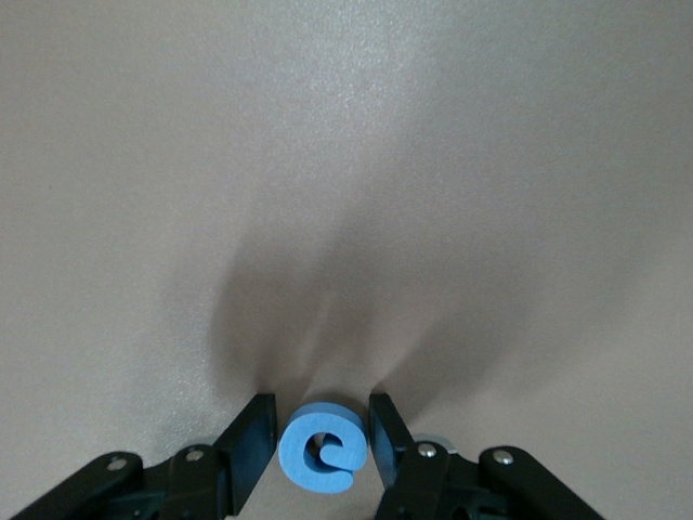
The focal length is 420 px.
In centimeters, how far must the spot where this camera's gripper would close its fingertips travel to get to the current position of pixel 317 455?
1.6

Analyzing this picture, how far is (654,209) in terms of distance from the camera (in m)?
0.141

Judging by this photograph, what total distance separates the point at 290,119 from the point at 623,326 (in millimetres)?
136

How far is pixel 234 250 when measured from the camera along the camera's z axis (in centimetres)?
14.4

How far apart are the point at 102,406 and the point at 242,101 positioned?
12.1cm

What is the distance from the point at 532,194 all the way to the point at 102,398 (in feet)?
0.557

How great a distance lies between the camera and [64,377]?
0.152 metres

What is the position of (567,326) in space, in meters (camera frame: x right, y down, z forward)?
(0.078, 0.023, 0.148)

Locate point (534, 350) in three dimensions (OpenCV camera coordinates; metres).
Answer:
(0.066, 0.032, 0.149)

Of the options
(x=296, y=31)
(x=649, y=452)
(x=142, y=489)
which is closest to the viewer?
(x=142, y=489)

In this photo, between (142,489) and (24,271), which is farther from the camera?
(24,271)

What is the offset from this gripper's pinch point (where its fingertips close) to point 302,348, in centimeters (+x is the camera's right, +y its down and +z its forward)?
(-0.6, -2.9, -1.4)

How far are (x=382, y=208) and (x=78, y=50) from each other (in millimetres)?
111

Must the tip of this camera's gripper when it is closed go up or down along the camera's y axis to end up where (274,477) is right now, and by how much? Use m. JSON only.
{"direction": "down", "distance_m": 0.022}

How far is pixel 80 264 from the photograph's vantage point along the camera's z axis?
14.5cm

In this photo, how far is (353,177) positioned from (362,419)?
8.7cm

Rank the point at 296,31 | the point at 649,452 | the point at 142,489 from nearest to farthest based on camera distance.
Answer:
1. the point at 142,489
2. the point at 296,31
3. the point at 649,452

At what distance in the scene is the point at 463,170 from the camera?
0.458ft

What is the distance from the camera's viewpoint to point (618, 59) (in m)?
0.134

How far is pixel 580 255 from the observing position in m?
0.144

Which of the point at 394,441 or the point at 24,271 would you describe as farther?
the point at 24,271

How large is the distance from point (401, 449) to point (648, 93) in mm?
137

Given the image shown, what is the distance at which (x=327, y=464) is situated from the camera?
0.152m

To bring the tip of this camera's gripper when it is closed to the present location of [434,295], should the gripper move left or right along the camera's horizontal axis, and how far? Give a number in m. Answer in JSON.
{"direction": "right", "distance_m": 0.041}

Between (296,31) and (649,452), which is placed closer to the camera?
(296,31)

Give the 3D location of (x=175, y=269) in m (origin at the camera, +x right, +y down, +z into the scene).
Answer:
(-0.060, 0.003, 0.145)

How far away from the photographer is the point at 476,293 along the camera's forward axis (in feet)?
0.479
